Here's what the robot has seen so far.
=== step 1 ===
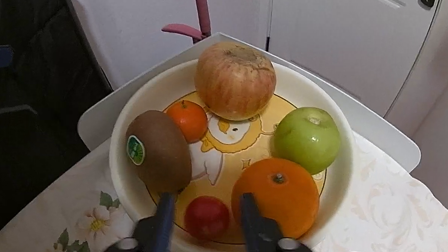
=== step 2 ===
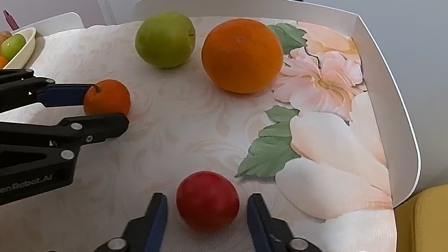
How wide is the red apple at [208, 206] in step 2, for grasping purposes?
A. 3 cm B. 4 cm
A. 3 cm
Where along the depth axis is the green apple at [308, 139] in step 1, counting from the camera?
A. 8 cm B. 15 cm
B. 15 cm
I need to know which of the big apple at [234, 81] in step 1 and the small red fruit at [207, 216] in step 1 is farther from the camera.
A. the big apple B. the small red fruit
A. the big apple
